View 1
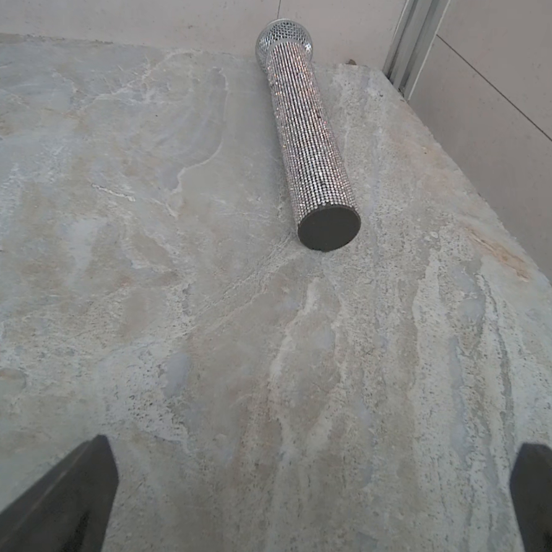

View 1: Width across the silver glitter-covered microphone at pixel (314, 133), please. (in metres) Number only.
0.037
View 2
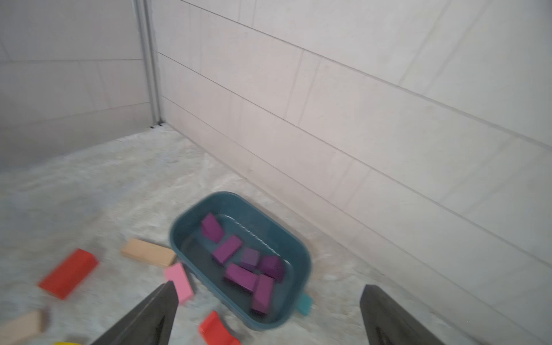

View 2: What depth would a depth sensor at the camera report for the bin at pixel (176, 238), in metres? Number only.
0.366
